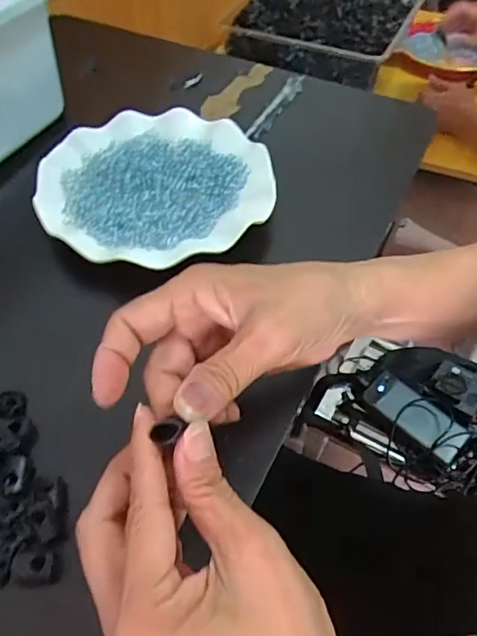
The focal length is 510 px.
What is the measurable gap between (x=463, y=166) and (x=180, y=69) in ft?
1.791

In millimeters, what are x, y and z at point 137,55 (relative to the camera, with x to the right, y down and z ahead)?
(-112, -291, 566)

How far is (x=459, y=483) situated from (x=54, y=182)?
0.615 meters

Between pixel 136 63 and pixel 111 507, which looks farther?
pixel 136 63

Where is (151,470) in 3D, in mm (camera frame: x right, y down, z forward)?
(-36, 63, 210)

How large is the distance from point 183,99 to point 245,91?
67 millimetres

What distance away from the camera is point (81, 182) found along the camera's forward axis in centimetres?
40.6

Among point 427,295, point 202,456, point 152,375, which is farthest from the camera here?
point 427,295

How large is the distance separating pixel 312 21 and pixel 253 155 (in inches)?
22.77

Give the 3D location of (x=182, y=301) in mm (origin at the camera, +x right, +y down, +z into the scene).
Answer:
(-27, -8, 248)

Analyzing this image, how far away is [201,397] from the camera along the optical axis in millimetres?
224

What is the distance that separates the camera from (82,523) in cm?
21.7

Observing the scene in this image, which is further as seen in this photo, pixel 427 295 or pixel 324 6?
pixel 324 6

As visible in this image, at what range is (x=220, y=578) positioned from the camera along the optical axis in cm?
19.8

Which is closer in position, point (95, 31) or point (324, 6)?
point (95, 31)

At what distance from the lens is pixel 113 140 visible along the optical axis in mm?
440

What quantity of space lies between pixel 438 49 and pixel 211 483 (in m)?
1.030

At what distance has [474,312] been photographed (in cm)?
32.4

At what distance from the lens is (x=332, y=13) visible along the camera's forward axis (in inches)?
35.11

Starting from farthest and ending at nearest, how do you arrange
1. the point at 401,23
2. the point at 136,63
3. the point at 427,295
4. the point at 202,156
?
the point at 401,23 → the point at 136,63 → the point at 202,156 → the point at 427,295

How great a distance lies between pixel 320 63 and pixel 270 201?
0.552m

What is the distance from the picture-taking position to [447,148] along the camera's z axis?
2.730 ft

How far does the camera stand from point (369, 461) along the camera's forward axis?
756 mm
